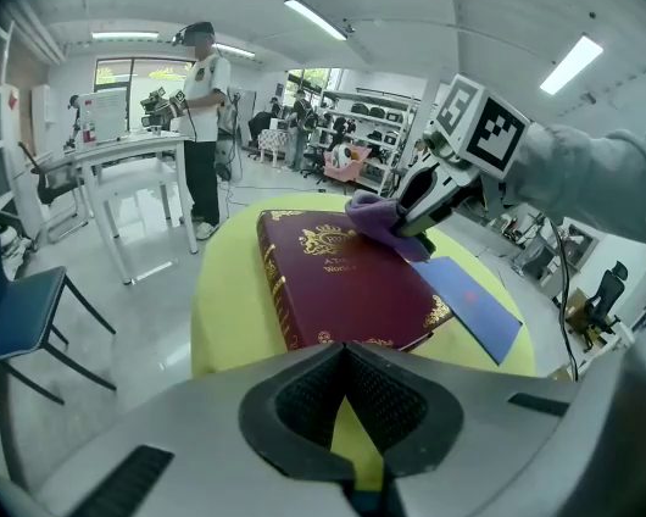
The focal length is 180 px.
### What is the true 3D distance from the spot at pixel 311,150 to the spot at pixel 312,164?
around 0.29 meters

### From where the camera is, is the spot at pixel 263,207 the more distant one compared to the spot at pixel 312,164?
no

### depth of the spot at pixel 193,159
around 1.11 meters

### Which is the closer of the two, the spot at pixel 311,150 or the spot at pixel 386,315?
the spot at pixel 386,315

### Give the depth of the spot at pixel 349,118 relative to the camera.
around 3.49 meters

